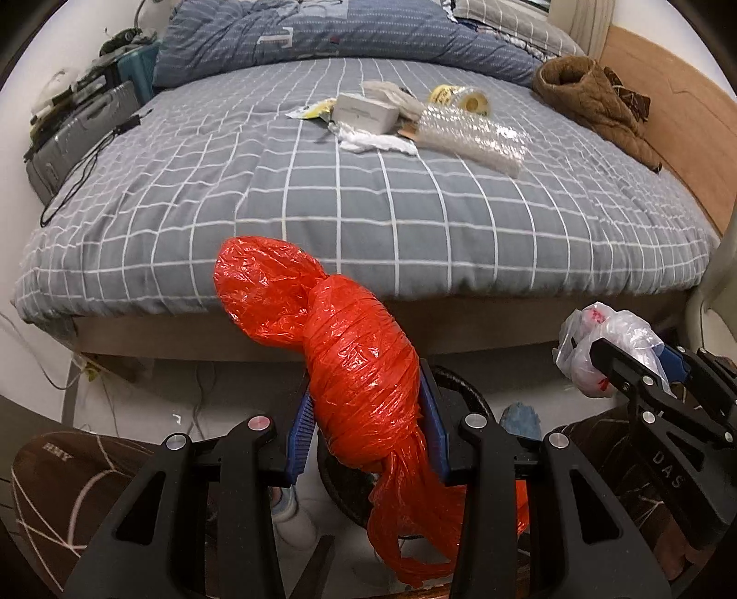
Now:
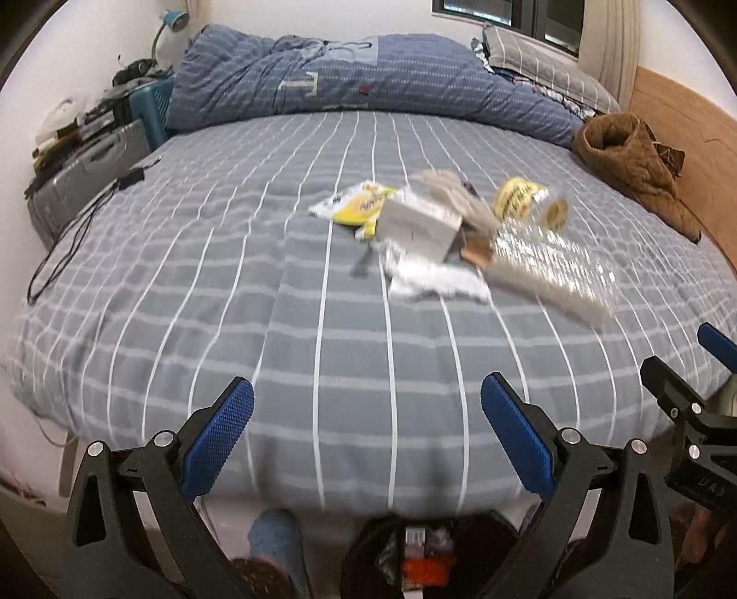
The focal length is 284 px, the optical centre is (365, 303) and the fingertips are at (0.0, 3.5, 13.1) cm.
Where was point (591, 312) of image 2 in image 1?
[502, 162]
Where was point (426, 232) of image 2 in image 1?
[367, 114]
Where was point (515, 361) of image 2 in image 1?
[432, 181]
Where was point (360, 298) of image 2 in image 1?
[320, 152]
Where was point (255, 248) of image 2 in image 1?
[246, 137]
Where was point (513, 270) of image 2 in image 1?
[434, 134]
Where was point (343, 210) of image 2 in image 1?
[311, 112]
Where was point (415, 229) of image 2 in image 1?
[360, 112]
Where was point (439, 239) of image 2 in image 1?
[376, 117]
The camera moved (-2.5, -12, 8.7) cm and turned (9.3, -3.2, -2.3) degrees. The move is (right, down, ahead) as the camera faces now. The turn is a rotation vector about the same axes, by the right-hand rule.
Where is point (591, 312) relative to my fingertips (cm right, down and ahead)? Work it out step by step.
In image 1: (502, 162)
Lens distortion: too large to triangulate
Depth by eye ≈ 20.0 cm
Right of the camera ≈ 20.7 cm
Down from the camera ≈ 0.9 cm
From the fingertips = (right, down, depth) − fingertips = (20.7, 0.9, 20.0) − (0.0, 3.5, 13.1) = (20.7, -2.6, 6.9) cm
Between the fingers? no
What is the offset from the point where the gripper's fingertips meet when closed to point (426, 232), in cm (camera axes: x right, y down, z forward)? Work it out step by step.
In image 1: (367, 114)
Lens distortion: too large to triangulate
Depth by eye ≈ 23.7 cm
Right of the camera ≈ 5.3 cm
Down from the camera ≈ -6.1 cm
From the fingertips = (right, down, depth) − fingertips = (5.3, -6.1, 23.7) − (0.0, 3.5, 13.1) = (5.3, -9.6, 10.6) cm
Between the fingers? no
